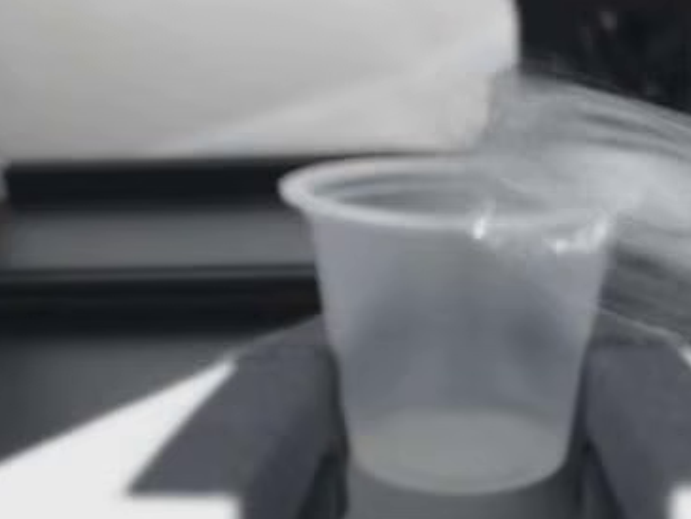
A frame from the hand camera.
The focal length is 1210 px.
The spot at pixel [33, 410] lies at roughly 0.541m from the camera.
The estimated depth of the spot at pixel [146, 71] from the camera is 0.904m.
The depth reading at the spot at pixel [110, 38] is 0.895m.
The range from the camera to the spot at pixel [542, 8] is 0.547m.
